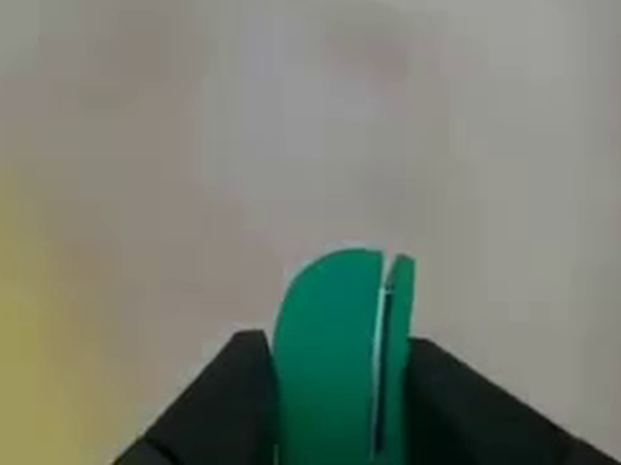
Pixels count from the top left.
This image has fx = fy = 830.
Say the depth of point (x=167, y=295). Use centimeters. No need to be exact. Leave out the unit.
24
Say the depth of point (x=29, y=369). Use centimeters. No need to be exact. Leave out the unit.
24
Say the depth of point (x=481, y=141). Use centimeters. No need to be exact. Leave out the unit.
25
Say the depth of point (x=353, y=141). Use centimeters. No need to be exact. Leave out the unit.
25
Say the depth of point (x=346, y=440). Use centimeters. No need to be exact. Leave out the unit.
9
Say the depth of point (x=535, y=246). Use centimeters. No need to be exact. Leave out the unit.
24
